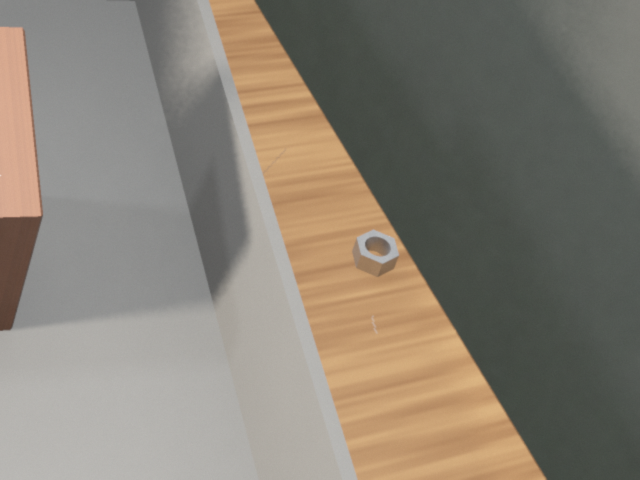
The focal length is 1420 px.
Ignore everything else; how wide is the nut? A rough figure will do.
2 cm
